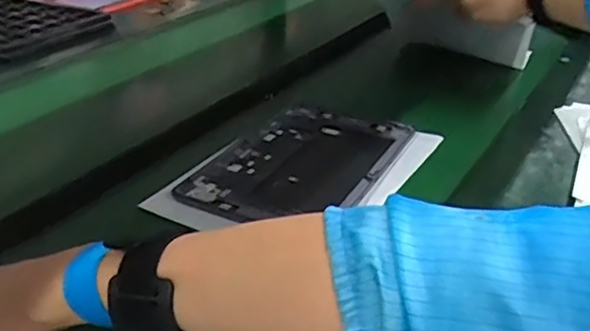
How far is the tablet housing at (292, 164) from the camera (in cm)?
66.0
